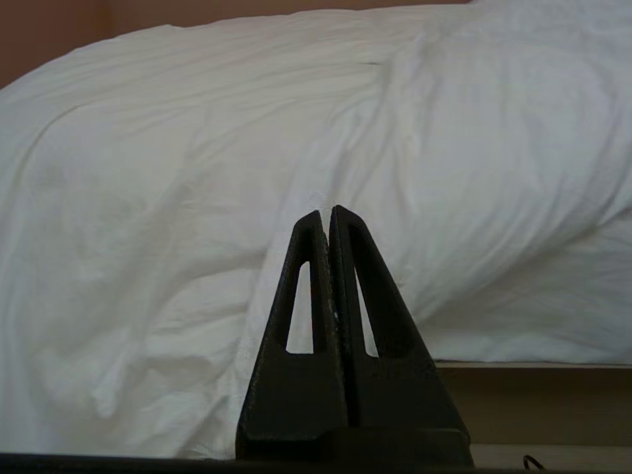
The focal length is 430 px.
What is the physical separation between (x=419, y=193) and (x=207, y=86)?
1.364ft

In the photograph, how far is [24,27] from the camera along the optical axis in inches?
67.32

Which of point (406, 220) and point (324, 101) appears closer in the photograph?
point (406, 220)

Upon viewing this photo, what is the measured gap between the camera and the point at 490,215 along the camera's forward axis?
424mm

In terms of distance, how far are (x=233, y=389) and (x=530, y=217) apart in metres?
0.33

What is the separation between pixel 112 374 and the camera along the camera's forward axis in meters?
0.45

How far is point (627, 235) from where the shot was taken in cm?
49.2

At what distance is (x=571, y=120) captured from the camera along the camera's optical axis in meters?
0.47

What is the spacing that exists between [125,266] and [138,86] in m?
0.33

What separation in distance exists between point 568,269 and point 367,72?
0.45 m

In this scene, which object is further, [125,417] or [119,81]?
[119,81]

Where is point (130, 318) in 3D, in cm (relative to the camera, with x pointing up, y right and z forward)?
(-9.2, -20.8, 46.9)

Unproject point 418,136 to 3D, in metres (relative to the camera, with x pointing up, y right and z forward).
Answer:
(0.108, 0.109, 0.467)

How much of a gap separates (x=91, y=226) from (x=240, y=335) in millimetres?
213

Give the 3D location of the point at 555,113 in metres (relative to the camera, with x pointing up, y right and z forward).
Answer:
(0.135, 0.262, 0.483)

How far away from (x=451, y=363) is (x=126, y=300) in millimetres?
412

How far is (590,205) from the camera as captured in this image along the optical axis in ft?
1.46

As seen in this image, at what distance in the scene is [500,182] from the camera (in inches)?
17.14

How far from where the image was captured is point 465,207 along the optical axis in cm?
42.3

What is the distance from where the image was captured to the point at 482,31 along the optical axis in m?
0.76
